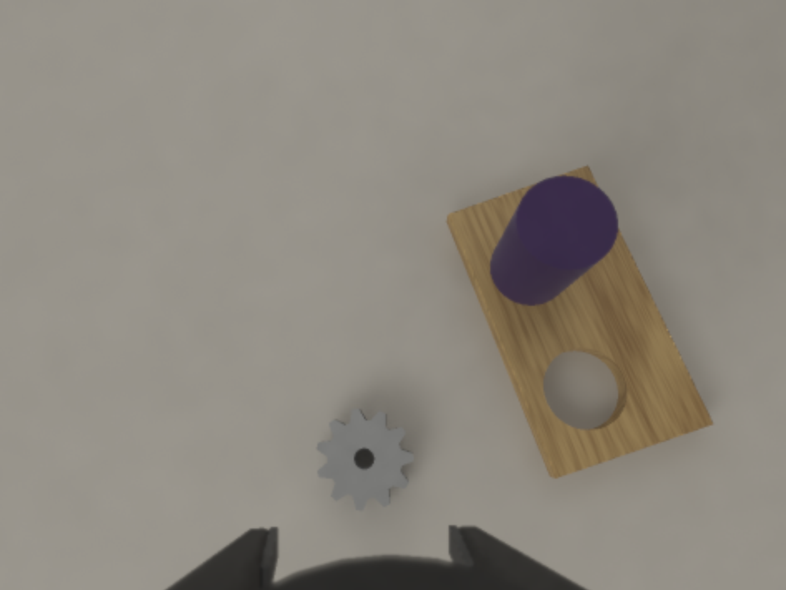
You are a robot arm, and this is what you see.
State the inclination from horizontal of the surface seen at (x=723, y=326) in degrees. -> 0°
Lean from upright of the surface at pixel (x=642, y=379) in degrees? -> 90°
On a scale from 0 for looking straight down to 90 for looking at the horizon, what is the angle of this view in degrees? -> 11°
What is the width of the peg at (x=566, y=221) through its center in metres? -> 0.025 m
